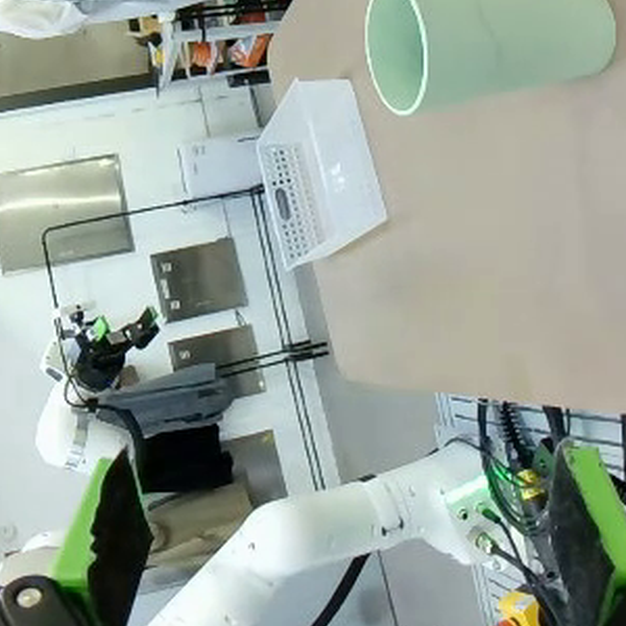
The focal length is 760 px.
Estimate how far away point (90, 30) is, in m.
4.322
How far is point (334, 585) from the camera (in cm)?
388.5
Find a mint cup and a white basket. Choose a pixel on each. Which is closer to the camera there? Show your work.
Mint cup: at (445, 42), depth ~ 43.4 cm
White basket: at (343, 188), depth ~ 102.0 cm
Comparison: 43.4 < 102.0
Answer: mint cup
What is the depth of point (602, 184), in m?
0.550
